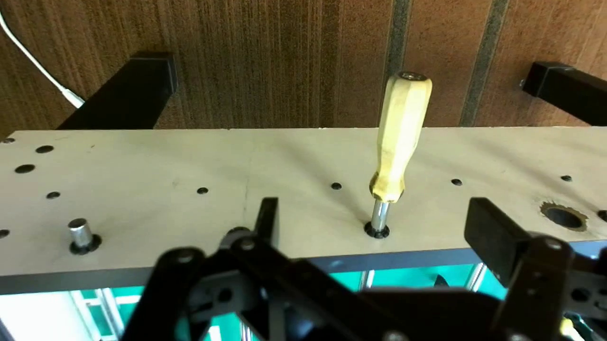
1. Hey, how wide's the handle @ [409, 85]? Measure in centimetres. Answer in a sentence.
The handle @ [409, 85] has a width of 3.4 cm.
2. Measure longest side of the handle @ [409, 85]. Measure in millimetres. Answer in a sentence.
Judging from the image, the handle @ [409, 85] is about 122 mm long.
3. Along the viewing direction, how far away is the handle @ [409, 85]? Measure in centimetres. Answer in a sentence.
The distance from the camera to the handle @ [409, 85] is 27.3 cm.
